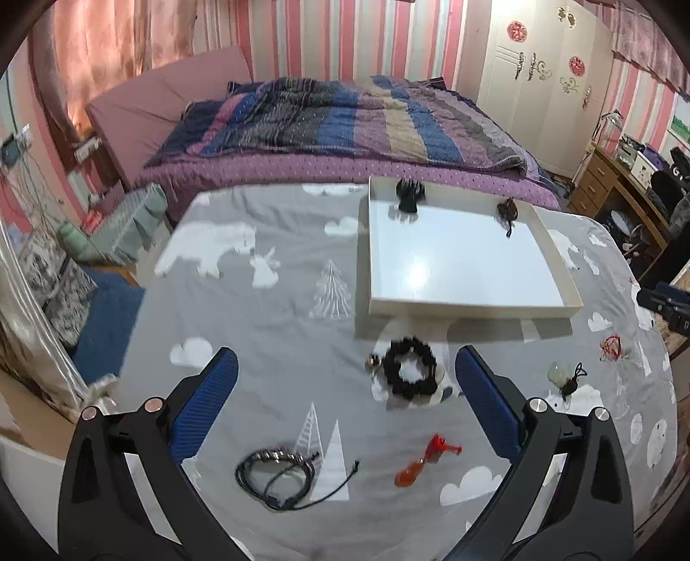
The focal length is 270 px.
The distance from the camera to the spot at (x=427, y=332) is 29 centimetres.
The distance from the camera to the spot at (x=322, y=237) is 37 centimetres.
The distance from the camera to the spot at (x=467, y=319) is 30 centimetres.
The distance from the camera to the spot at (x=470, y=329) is 29 centimetres.
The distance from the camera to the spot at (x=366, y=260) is 35 centimetres.
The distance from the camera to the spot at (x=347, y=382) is 25 centimetres.
